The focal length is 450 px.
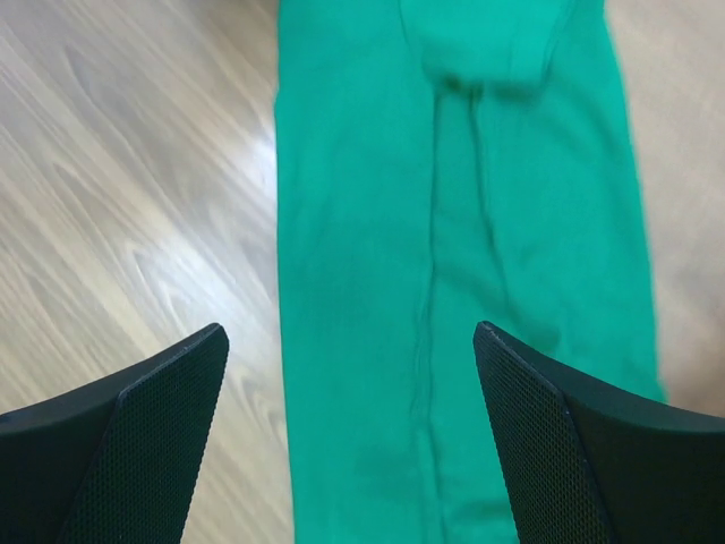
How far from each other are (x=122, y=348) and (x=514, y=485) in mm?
303

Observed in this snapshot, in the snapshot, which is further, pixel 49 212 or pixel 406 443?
pixel 49 212

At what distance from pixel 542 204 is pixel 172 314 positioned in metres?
0.272

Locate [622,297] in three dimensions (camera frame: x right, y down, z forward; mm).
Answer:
(169, 15, 290)

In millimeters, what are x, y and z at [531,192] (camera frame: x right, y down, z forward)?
(113, -56, 301)

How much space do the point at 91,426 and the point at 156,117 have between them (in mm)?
318

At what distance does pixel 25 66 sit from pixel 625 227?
468mm

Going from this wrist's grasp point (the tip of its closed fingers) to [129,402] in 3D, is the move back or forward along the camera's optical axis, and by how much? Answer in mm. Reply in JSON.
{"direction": "back", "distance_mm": 60}

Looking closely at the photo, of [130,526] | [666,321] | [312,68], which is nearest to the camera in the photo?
[130,526]

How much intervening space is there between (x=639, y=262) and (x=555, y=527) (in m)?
0.255

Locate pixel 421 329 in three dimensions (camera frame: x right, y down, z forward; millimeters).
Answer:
(38, 37, 302)

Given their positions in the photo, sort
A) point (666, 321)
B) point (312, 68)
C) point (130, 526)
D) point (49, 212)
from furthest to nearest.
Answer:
1. point (49, 212)
2. point (312, 68)
3. point (666, 321)
4. point (130, 526)

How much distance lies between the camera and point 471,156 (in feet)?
1.005

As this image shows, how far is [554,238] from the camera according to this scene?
11.72 inches

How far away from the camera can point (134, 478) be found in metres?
0.090

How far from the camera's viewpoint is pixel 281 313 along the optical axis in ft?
1.026

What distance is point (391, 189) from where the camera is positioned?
0.311 m

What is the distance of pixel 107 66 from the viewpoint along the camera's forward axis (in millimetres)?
344

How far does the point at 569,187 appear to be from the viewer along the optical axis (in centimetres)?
29.8

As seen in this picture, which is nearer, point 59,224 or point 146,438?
point 146,438

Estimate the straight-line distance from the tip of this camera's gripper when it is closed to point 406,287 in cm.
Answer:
16.0

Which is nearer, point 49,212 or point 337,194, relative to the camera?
point 337,194

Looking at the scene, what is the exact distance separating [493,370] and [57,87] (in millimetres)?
396

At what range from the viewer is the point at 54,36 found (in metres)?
0.351

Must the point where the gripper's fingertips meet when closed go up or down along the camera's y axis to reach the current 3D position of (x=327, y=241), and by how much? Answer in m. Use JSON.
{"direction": "up", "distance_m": 0.042}

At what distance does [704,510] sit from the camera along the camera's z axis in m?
0.053

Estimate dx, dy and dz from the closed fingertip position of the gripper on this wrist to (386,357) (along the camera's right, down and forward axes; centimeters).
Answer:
(2.0, 3.7, 15.4)
